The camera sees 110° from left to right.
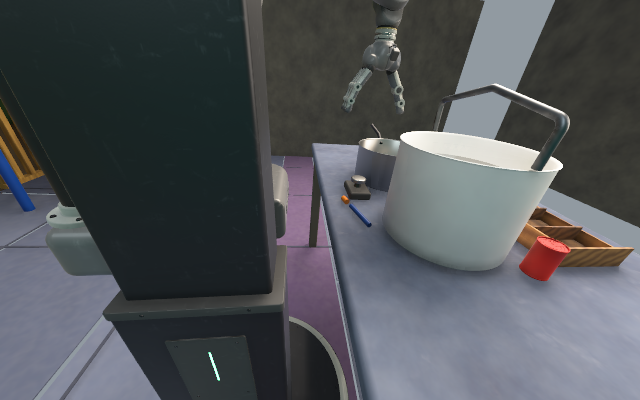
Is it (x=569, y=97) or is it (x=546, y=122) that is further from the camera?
(x=546, y=122)

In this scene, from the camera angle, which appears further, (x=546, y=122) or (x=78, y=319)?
(x=546, y=122)

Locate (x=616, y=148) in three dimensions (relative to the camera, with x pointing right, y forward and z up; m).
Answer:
(3.585, 2.731, 0.623)

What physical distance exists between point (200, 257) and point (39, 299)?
70.38 inches

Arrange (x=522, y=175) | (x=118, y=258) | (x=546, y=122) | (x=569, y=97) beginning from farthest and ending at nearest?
(x=546, y=122), (x=569, y=97), (x=522, y=175), (x=118, y=258)

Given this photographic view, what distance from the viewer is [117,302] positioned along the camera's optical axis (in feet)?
0.969

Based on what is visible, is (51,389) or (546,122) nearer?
(51,389)

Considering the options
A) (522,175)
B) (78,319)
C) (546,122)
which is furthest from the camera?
(546,122)

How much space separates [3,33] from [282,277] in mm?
344

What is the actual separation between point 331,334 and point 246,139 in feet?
4.134

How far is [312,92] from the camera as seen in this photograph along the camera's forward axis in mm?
3409

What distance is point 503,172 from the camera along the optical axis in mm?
415

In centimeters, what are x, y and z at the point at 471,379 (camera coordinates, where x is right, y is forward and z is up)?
(22.6, 33.8, -26.8)

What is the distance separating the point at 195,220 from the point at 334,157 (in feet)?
3.492

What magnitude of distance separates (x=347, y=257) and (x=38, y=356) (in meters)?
1.523

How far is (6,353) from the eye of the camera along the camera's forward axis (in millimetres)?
1019

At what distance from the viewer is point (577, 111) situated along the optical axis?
311.8 centimetres

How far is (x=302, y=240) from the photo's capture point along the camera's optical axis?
1.876 m

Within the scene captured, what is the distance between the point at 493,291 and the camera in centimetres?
49.1

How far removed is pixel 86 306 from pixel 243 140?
171.2cm

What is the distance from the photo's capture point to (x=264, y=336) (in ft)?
1.100

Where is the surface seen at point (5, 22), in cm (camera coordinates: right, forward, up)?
(-22.3, 16.0, 12.6)

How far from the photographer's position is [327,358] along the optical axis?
0.851 metres
